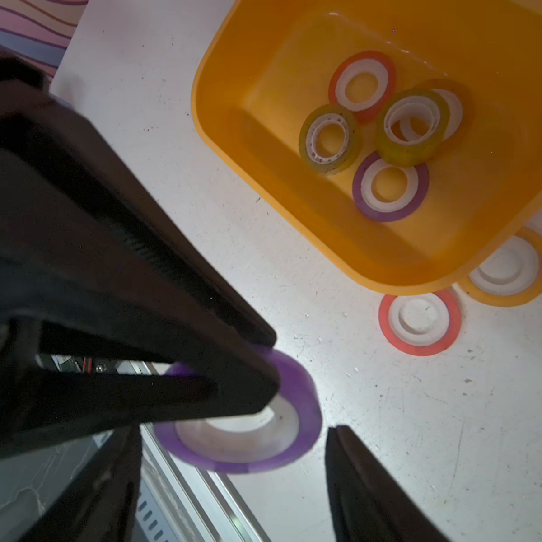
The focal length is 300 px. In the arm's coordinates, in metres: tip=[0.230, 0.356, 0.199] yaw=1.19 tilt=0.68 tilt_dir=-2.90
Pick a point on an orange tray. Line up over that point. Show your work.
Orange tray: at (524, 61)
Where the gripper would land: (258, 429)
Error right in the image ≈ 0.120 m
Error up in the image ≈ 0.175 m
Image right, in the arm's axes = (cos(yaw), sin(yaw)) = (cos(1.19), sin(1.19)) = (0.372, 0.928)
Image up, in the arm's axes = (-sin(yaw), cos(yaw)) = (-0.928, 0.372)
Move = error right · image right + error up · image up = 0.120 · (0.372, 0.928) + 0.175 · (-0.928, 0.372) = (-0.118, 0.176) m
Target = tip + move = (0.230, 0.356) + (-0.118, 0.176) = (0.112, 0.532) m
Distance to move = √((-0.118)² + 0.176²) = 0.212 m
Lined up to begin with (within 0.02 m)? 0.212 ≥ 0.02, so no
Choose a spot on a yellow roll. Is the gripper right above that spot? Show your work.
Yellow roll: at (510, 268)
Where the gripper would land: (258, 429)
Error right in the image ≈ 0.120 m
Error up in the image ≈ 0.062 m
Image right, in the arm's axes = (cos(yaw), sin(yaw)) = (cos(1.19), sin(1.19)) = (0.372, 0.928)
Image up, in the arm's axes = (-sin(yaw), cos(yaw)) = (-0.928, 0.372)
Move = error right · image right + error up · image up = 0.120 · (0.372, 0.928) + 0.062 · (-0.928, 0.372) = (-0.013, 0.134) m
Target = tip + move = (0.230, 0.356) + (-0.013, 0.134) = (0.217, 0.490) m
Distance to move = √((-0.013)² + 0.134²) = 0.135 m
Lined up (within 0.02 m)? 0.135 ≥ 0.02, so no
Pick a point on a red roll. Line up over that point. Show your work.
Red roll: at (421, 322)
Where the gripper would land: (258, 429)
Error right in the image ≈ 0.065 m
Error up in the image ≈ 0.024 m
Image right, in the arm's axes = (cos(yaw), sin(yaw)) = (cos(1.19), sin(1.19)) = (0.372, 0.928)
Image up, in the arm's axes = (-sin(yaw), cos(yaw)) = (-0.928, 0.372)
Move = error right · image right + error up · image up = 0.065 · (0.372, 0.928) + 0.024 · (-0.928, 0.372) = (0.002, 0.069) m
Target = tip + move = (0.230, 0.356) + (0.002, 0.069) = (0.232, 0.425) m
Distance to move = √(0.002² + 0.069²) = 0.069 m
Lined up to begin with (within 0.02 m)? 0.069 ≥ 0.02, so no
